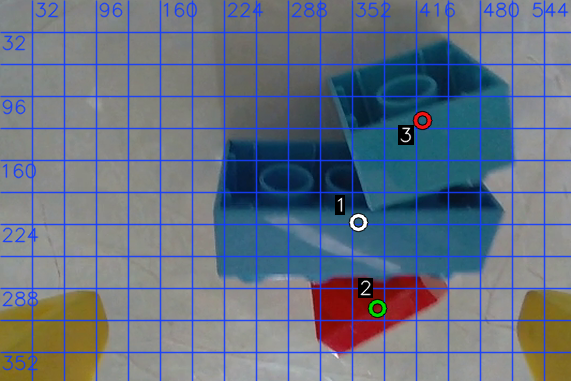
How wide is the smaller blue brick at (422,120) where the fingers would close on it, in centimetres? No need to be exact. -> 3 centimetres
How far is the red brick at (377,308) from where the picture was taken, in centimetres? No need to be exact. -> 11 centimetres
